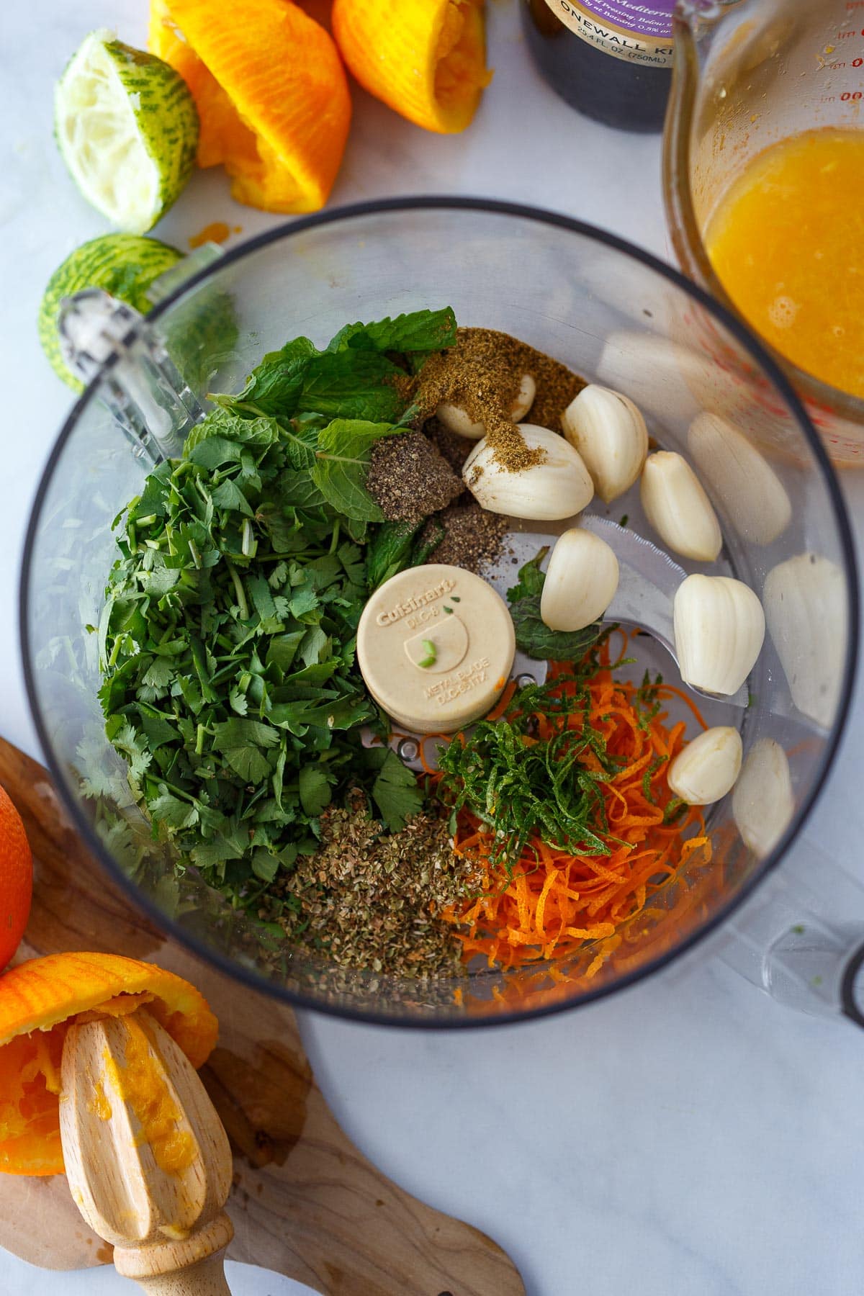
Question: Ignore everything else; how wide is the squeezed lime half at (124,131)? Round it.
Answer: Approximately 0.04 meters.

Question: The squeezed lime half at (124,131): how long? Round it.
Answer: 0.06 meters.

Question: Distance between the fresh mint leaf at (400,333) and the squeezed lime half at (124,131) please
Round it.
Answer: About 0.11 meters, straight-line.

